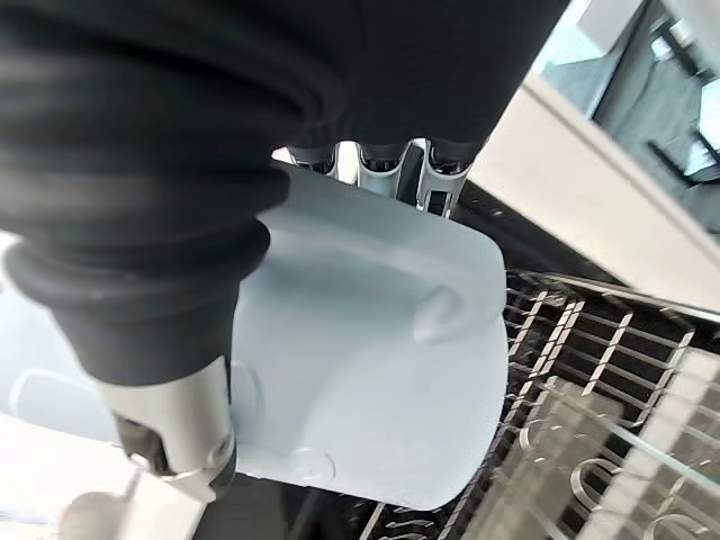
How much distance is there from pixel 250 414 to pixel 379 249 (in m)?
0.063

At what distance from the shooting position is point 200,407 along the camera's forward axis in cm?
7.1

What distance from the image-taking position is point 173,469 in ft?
0.257

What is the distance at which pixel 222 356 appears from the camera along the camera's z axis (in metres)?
0.069

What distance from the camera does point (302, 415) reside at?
10.8cm

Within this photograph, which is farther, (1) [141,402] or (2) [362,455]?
(2) [362,455]

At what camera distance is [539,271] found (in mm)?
378

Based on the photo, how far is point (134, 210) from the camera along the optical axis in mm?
43

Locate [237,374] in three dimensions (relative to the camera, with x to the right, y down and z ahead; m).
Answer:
(-0.030, 0.025, 0.104)

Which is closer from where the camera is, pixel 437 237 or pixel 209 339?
pixel 209 339

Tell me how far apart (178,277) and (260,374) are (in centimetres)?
6.0

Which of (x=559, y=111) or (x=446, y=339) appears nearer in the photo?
(x=446, y=339)

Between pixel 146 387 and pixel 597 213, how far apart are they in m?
0.453

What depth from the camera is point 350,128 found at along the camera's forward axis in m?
0.074

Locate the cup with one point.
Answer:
(371, 360)

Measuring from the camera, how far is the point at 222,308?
0.061m

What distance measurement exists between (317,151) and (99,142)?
86 millimetres

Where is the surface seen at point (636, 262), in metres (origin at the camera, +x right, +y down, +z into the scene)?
(0.347, -0.031, 0.416)
